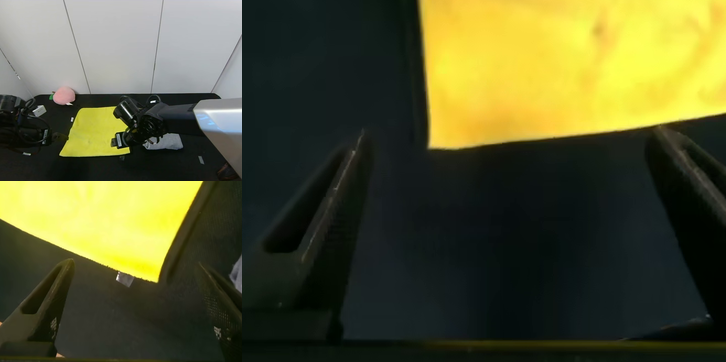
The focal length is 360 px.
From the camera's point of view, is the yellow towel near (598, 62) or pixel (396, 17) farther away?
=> Of pixel (396, 17) and the yellow towel near (598, 62), the more remote from the camera is the yellow towel near (598, 62).
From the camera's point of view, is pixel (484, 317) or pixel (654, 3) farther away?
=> Of pixel (654, 3) and pixel (484, 317), the more remote from the camera is pixel (484, 317).
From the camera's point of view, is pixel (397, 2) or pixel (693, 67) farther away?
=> Of pixel (693, 67) and pixel (397, 2), the more remote from the camera is pixel (693, 67).
